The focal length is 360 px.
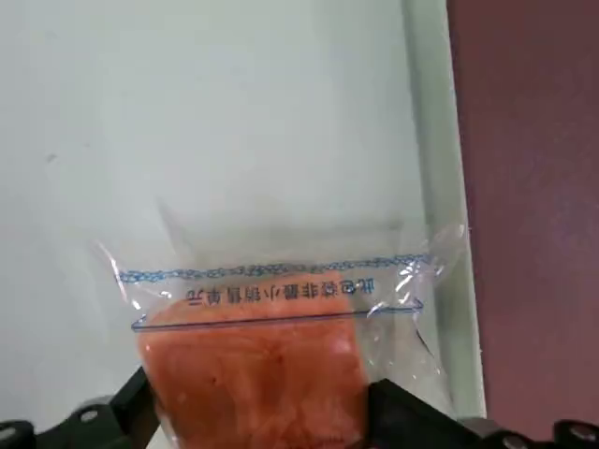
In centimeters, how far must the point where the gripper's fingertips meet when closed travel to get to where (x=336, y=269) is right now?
4.3

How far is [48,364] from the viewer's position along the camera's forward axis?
16.1 cm

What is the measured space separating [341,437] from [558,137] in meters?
0.14

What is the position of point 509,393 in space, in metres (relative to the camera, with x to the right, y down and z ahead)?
(0.093, 0.075, 0.160)

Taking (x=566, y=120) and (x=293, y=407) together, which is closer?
(x=293, y=407)

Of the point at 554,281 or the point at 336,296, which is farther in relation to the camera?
the point at 554,281

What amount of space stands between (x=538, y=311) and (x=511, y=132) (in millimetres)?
78

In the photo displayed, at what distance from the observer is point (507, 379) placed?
160mm

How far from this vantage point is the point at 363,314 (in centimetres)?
15.8

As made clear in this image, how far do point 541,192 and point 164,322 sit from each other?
156 millimetres

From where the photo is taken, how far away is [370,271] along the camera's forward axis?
156mm

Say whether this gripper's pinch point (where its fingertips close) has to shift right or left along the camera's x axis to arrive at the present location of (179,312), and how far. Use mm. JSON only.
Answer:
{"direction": "left", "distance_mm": 32}

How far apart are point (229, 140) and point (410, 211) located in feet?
0.27

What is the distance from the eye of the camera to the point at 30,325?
6.28 inches

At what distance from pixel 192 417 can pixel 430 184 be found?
4.89 inches

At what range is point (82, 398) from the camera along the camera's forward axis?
6.37 inches

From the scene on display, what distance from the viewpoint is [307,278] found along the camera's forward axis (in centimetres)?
13.0

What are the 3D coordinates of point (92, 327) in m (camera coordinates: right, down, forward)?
(-0.092, 0.045, 0.159)

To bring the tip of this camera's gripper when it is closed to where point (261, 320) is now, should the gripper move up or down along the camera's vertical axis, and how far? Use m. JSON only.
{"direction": "up", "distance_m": 0.024}

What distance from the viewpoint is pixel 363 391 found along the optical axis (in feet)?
0.40

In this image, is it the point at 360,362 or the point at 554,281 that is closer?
the point at 360,362

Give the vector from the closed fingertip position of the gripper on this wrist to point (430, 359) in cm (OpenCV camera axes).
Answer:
(6.5, 0.4, 0.3)

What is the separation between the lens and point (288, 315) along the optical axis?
119 mm

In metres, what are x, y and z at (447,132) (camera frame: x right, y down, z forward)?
(0.060, -0.038, 0.148)

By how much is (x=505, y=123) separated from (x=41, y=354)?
0.23 m
